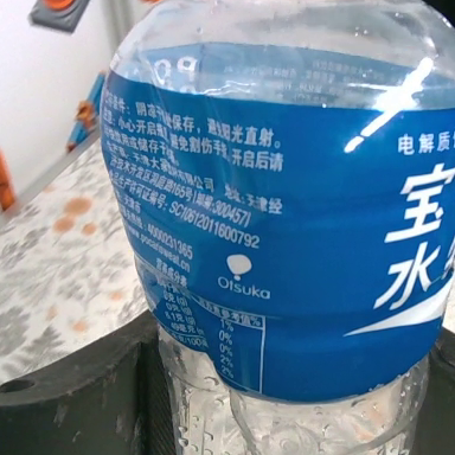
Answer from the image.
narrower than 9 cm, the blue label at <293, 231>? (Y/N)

Y.

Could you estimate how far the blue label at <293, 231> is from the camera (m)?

0.056

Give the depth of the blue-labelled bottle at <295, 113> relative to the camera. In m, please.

0.050

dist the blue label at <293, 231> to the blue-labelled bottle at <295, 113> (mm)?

14

